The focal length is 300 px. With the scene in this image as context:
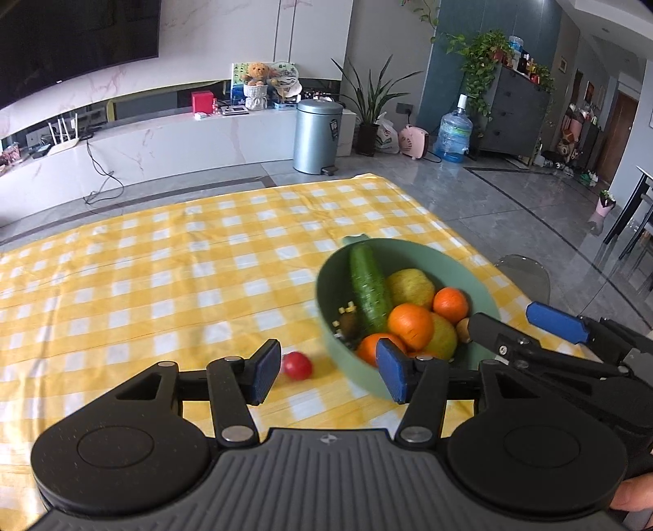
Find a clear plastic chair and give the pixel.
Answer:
(523, 274)

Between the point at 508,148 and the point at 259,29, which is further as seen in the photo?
the point at 508,148

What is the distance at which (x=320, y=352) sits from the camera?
32.7 centimetres

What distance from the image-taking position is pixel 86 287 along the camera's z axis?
340mm

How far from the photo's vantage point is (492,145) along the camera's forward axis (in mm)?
2429

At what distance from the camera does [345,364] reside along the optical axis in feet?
0.854

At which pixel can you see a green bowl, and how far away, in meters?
(408,245), 0.367 meters

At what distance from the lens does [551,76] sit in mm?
2447

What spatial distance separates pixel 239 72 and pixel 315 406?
74.03 inches

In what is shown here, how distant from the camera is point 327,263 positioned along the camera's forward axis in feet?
1.042

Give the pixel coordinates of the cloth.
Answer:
[163,266]

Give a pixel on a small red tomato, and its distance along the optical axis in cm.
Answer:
(298, 366), 28.8 cm

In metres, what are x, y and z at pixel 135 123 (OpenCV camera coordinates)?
(-1.115, -0.866, 1.353)

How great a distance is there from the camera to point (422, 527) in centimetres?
3.5

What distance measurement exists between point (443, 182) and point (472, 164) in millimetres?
791

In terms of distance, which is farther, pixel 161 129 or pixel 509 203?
pixel 509 203

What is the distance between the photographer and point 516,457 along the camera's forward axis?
4.6 centimetres

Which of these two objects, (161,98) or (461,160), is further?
(461,160)

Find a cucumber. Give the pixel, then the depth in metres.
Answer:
(369,290), 0.307 metres

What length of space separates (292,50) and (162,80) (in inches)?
32.61

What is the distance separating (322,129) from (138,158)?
3.366 ft

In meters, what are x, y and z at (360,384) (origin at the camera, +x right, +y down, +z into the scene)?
(0.030, 0.102, 0.264)
